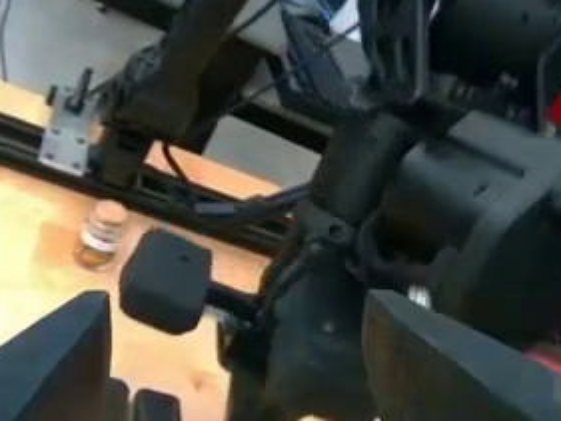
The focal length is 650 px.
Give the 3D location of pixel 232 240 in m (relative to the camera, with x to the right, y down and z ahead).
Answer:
(-0.058, 0.035, 0.749)

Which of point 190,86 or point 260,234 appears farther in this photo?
point 260,234

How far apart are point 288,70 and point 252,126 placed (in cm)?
10.6

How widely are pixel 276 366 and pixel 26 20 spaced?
2.883 m

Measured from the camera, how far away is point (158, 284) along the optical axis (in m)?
0.303

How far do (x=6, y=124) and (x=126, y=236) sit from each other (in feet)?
0.617

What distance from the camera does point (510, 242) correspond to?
0.238m

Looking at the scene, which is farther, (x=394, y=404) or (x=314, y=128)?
(x=314, y=128)

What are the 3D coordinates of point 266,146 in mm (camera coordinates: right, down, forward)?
(-27, -102, 1043)

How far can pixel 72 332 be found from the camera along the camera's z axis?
0.271 ft

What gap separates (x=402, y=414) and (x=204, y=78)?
3.092ft

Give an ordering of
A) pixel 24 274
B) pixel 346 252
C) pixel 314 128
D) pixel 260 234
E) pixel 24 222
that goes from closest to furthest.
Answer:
pixel 346 252 < pixel 24 274 < pixel 24 222 < pixel 260 234 < pixel 314 128

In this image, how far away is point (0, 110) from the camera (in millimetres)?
718

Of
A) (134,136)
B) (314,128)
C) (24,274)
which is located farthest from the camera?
(314,128)

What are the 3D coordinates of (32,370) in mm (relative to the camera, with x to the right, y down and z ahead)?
(-28, 18, 71)

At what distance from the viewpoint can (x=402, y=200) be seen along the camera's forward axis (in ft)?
0.899

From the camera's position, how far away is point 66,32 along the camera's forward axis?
2.846 m

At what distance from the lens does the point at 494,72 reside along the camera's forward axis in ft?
0.991

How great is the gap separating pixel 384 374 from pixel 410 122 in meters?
0.207

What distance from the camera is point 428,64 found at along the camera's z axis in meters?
0.274

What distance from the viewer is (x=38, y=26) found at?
276.6 centimetres

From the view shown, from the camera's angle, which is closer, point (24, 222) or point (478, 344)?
point (478, 344)

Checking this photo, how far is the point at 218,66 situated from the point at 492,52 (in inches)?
28.83
